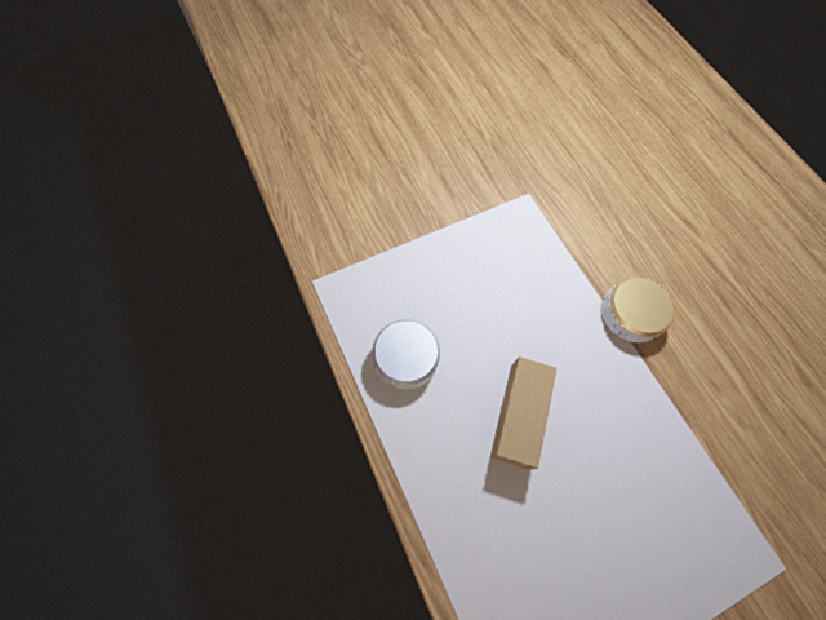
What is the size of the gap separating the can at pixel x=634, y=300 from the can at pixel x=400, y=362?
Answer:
233 mm
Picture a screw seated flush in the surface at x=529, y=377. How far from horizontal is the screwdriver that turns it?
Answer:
90°
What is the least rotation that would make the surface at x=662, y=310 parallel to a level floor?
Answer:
0°
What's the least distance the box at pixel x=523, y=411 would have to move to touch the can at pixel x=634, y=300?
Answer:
112 mm
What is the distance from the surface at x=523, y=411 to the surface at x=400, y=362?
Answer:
156 mm
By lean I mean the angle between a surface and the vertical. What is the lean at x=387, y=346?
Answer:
90°
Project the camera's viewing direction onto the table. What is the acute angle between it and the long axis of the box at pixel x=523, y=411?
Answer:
14°
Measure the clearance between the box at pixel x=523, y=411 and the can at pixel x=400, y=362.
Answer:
92 mm
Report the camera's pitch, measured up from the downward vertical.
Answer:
22°
